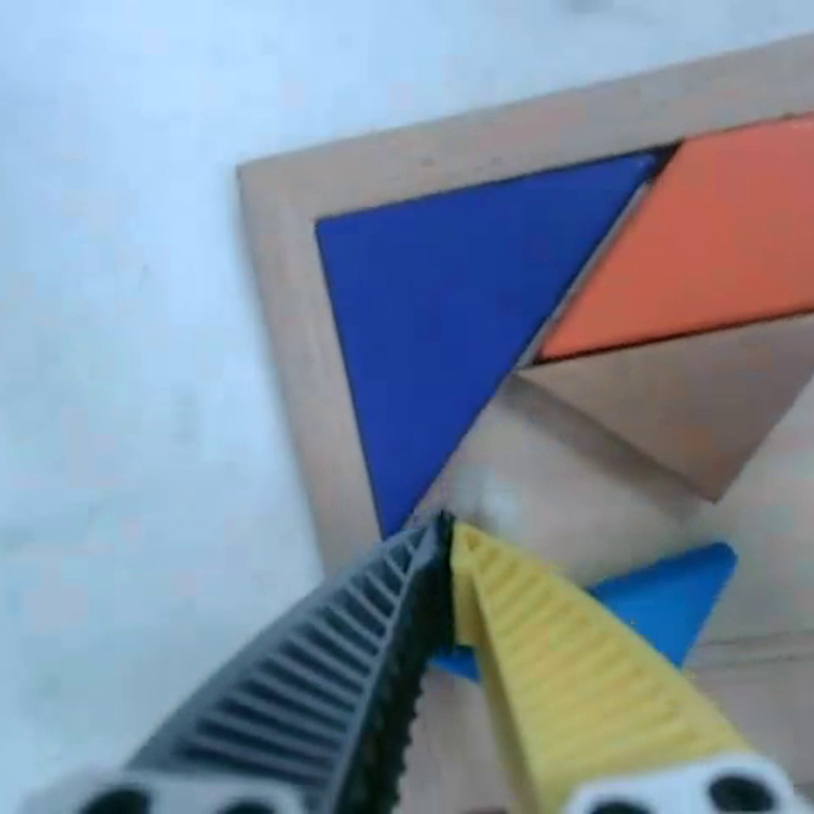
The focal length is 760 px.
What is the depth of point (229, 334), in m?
0.12
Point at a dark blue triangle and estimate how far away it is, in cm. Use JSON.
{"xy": [443, 312], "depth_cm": 10.7}
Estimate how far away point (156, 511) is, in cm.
12.4
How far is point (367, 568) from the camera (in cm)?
10.9
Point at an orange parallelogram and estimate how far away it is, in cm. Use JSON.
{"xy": [799, 204], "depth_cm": 10.0}
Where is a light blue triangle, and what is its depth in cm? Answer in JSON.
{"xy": [680, 592], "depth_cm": 11.2}
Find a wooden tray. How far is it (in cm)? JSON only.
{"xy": [289, 373], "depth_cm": 11.3}
